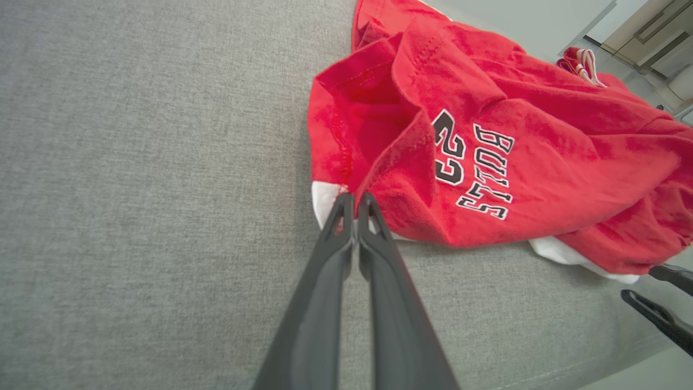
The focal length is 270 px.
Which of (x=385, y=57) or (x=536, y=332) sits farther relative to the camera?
(x=536, y=332)

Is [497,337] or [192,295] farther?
[497,337]

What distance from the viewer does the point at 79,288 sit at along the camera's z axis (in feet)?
0.287

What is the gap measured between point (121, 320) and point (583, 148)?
267 mm

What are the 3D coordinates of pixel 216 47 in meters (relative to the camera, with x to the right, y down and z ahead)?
(-0.073, -0.078, 0.145)

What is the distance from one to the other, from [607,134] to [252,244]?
0.850 ft

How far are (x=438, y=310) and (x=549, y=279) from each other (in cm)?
9.1

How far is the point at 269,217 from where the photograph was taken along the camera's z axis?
117mm

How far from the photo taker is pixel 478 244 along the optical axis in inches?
5.36

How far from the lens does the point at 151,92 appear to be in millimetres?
121

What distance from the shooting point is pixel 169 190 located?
107 millimetres

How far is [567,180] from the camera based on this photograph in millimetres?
158

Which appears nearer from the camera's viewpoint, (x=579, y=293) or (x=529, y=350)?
(x=529, y=350)

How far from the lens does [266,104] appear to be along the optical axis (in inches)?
5.48

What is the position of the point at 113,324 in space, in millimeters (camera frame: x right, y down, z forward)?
(-82, 49, 88)

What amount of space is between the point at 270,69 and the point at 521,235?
166 mm

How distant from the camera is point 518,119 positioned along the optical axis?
16.1 cm

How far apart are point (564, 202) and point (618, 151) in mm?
79

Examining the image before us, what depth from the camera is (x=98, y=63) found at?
0.119 meters

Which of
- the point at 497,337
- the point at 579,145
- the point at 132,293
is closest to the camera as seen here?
the point at 132,293

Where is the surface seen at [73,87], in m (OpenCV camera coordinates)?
(-0.121, -0.043, 0.110)

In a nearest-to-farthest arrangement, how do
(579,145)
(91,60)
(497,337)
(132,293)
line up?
(132,293)
(91,60)
(497,337)
(579,145)

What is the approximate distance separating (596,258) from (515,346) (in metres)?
0.079
